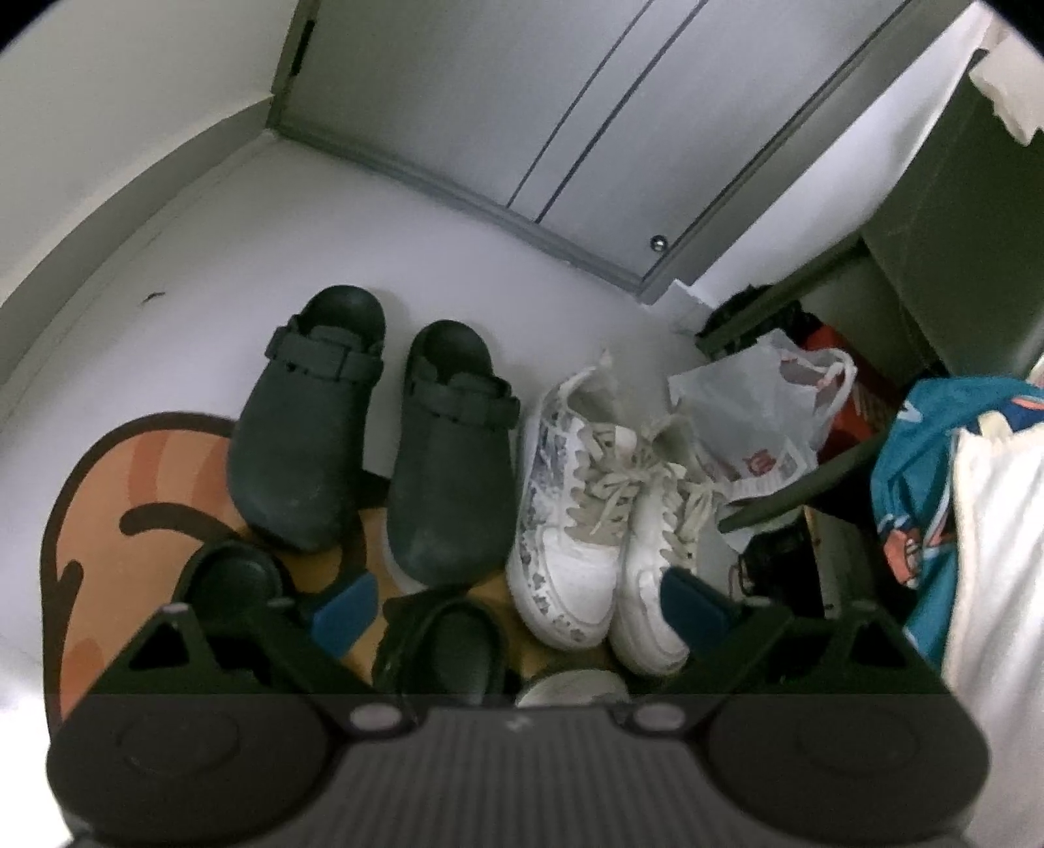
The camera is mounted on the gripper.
the white patterned sneaker at [585, 466] width, estimated	10.8 cm
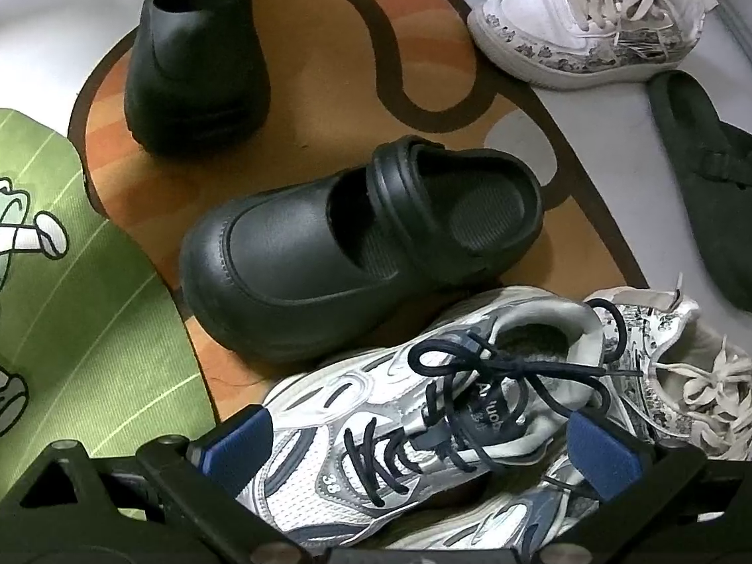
the black slipper at [287, 274] width, estimated	9.0 cm
